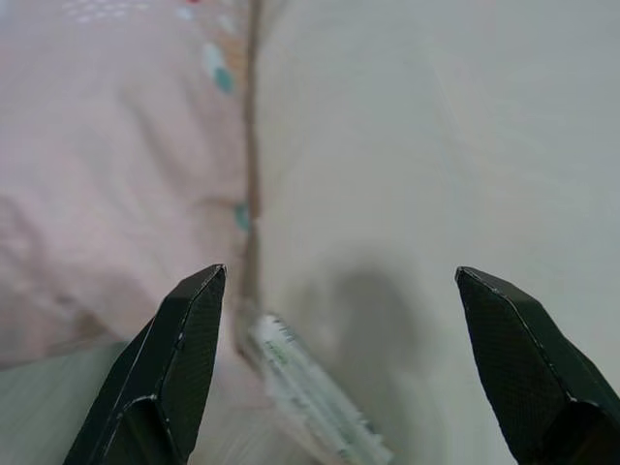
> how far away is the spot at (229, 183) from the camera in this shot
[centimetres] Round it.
33 cm
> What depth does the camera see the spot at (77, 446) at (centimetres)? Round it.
6 cm
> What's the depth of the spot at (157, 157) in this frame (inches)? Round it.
10 in
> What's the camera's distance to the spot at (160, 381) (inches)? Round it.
3 in
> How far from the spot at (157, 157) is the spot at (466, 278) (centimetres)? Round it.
20 cm
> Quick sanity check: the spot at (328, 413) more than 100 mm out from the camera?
yep
